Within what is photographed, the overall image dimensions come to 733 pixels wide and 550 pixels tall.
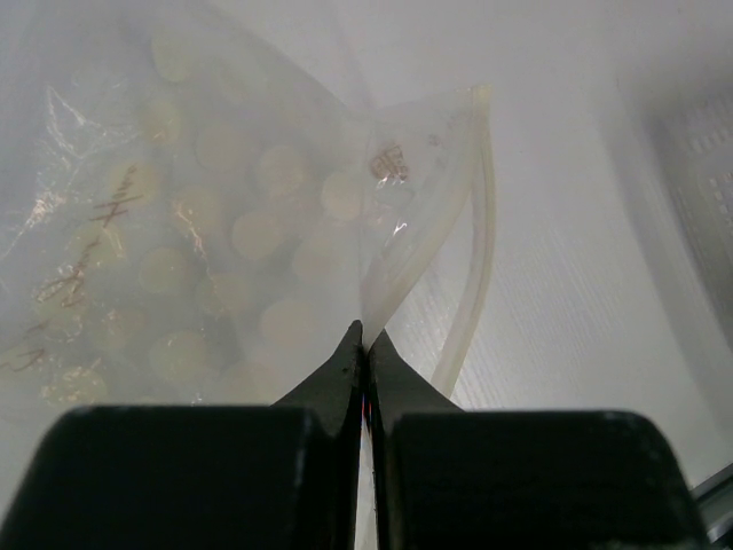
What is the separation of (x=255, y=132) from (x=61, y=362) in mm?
172

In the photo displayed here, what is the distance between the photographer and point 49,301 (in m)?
0.243

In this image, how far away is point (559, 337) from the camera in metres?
0.310

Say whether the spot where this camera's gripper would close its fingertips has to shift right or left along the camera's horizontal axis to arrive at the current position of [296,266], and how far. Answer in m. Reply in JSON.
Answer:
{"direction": "left", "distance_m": 0.044}

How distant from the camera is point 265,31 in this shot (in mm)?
291

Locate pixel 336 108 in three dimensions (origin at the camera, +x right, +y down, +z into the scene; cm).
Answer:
(-2.3, -11.2, 29.4)

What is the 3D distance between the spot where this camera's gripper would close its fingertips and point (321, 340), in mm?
129

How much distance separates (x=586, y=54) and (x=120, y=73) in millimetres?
327

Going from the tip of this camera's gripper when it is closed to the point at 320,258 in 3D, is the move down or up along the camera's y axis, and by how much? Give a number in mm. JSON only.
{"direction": "up", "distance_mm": 30}

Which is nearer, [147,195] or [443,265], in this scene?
[147,195]

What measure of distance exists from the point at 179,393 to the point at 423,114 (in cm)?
23.7

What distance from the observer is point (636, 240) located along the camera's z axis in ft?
1.085

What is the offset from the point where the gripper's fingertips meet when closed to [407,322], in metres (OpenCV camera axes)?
(0.025, 0.011, 0.139)

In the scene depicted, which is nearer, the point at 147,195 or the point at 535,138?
the point at 147,195

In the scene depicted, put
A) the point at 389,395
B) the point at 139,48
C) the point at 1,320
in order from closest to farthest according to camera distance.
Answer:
the point at 389,395 < the point at 1,320 < the point at 139,48

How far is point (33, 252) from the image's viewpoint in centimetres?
24.5

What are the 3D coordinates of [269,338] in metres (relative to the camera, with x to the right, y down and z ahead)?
(-0.060, 0.036, 0.268)

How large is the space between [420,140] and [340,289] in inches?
4.56

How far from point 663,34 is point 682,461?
32.8 cm

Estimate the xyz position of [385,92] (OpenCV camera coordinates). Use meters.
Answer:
(0.010, -0.127, 0.304)

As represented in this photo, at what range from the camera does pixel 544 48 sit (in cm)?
33.2

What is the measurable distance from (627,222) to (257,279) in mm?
270

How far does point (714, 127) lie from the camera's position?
353mm

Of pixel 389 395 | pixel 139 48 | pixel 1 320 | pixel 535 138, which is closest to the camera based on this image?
pixel 389 395

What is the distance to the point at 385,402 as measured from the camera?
0.084 metres

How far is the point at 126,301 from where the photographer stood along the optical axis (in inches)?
9.98

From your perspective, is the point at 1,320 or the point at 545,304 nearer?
the point at 1,320
